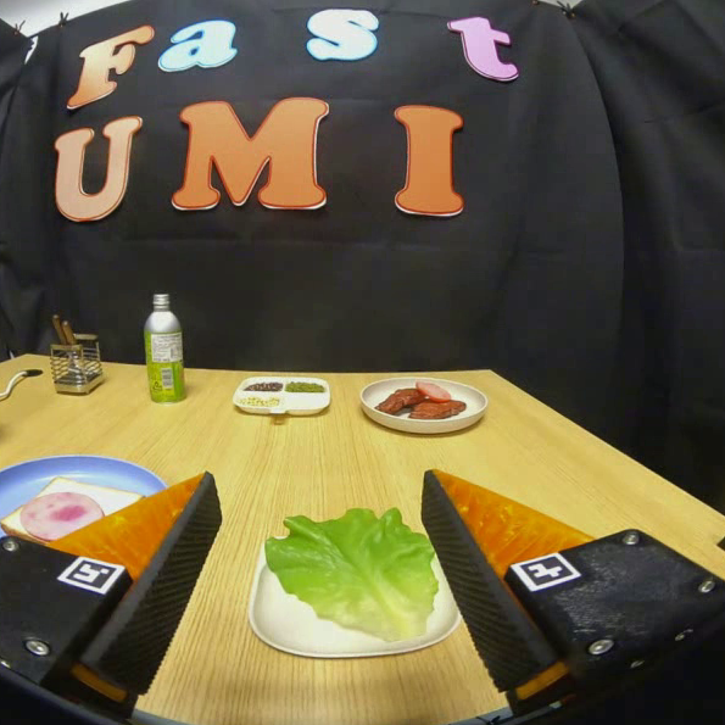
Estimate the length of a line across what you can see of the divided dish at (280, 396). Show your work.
True size ≈ 16.3 cm
Edge pixels: (233, 396), (330, 396)
Apparent size = 330 − 233 = 97 px
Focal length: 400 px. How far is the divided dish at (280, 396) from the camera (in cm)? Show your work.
Distance from the camera = focal length × true size / apparent size = 400 × 16.3 / 97 = 67.2 cm
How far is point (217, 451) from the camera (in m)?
0.465
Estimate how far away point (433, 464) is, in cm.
43.6
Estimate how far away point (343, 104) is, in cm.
81.4
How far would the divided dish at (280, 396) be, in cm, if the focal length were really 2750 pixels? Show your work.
Distance from the camera = focal length × true size / apparent size = 2750 × 16.3 / 97 = 462.1 cm
